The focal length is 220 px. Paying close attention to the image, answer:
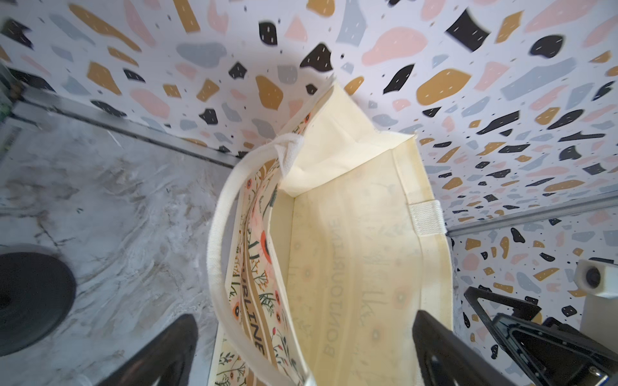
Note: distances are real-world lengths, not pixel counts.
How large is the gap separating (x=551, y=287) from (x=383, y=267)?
0.70m

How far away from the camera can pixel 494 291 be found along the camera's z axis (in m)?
0.72

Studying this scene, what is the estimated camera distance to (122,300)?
12.70 inches

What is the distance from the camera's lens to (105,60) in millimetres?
295

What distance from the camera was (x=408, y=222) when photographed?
272mm

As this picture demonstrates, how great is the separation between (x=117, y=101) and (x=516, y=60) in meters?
0.59

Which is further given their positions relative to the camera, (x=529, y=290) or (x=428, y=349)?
(x=529, y=290)

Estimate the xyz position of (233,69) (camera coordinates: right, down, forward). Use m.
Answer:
(-0.100, -0.172, 0.301)

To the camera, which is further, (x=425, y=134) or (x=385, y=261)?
(x=425, y=134)

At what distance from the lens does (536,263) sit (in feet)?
2.13

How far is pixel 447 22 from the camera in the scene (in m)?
0.24

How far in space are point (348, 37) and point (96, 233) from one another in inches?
17.37

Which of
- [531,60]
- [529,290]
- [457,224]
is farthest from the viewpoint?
[457,224]

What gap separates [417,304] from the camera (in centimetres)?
25.0

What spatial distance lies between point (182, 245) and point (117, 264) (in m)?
0.09

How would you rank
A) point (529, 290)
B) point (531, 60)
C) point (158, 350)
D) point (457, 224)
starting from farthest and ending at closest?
point (457, 224) > point (529, 290) > point (531, 60) > point (158, 350)

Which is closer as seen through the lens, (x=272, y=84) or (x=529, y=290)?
(x=272, y=84)

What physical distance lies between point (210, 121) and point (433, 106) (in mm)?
382

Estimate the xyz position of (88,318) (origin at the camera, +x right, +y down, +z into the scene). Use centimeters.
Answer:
(-30.4, 15.2, 30.1)

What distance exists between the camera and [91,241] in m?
0.32

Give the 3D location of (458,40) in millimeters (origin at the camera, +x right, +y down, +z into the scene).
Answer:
(181, -179, 256)

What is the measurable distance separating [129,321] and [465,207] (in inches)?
34.86

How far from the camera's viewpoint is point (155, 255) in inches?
14.04
